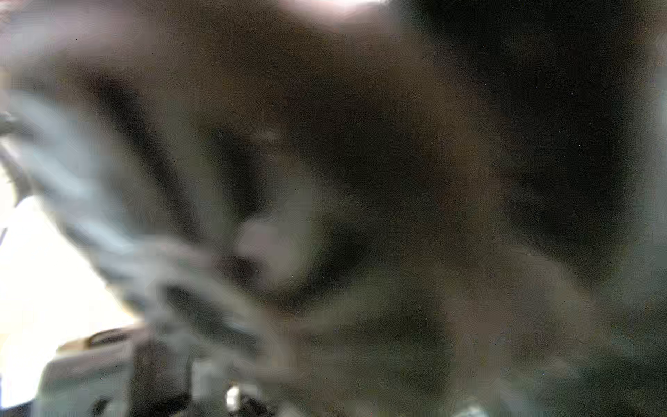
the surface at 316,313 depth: 7.6 cm.
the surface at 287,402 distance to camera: 9.3 cm.
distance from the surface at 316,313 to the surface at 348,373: 2.2 cm.
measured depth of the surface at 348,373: 7.8 cm.
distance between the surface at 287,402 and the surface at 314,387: 4.2 cm.
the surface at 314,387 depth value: 6.3 cm.
